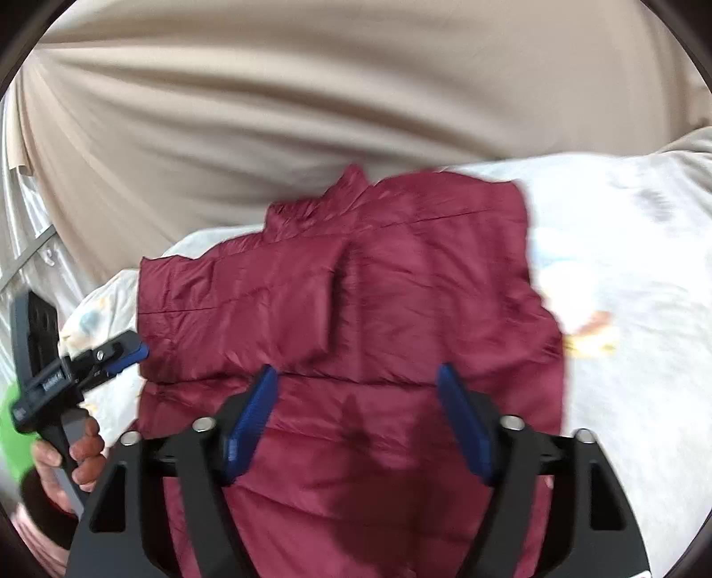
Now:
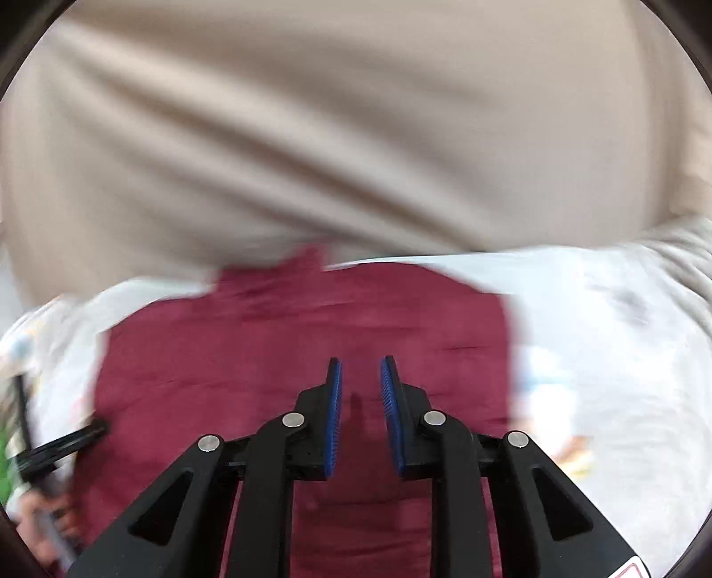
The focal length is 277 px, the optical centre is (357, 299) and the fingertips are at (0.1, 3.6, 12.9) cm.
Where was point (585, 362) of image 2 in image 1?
[607, 248]
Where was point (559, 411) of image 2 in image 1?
[581, 287]
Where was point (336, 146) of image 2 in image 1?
[352, 84]
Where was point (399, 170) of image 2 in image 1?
[412, 95]
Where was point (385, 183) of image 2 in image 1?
[402, 108]
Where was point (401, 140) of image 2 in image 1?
[408, 70]
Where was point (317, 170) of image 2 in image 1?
[341, 106]
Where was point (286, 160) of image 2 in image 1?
[312, 103]
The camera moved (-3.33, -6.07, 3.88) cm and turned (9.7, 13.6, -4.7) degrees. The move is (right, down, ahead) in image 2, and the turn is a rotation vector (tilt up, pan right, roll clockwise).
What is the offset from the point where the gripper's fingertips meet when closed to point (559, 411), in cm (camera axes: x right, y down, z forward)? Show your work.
In image 1: (581, 287)
Lens distortion: too large to triangulate
Depth by eye ≈ 18.1 cm
Right of the camera ≈ 17.8 cm
Down from the camera ≈ 9.8 cm
Offset = (right, down, depth) - fingertips = (17.8, 9.8, 18.1) - (0.1, 3.6, 12.9) = (17.7, 6.2, 5.2) cm
Is that point where the fingertips would close? no
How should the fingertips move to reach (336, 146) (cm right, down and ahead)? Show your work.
In image 1: (352, 84)
Lens distortion: too large to triangulate
Depth by eye ≈ 27.2 cm
Right of the camera ≈ -2.4 cm
Down from the camera ≈ -16.9 cm
Offset = (right, down, depth) - fingertips = (-2.4, -16.9, 27.2) - (0.1, 3.6, 12.9) = (-2.5, -20.5, 14.3) cm
Is that point where the fingertips would close? no
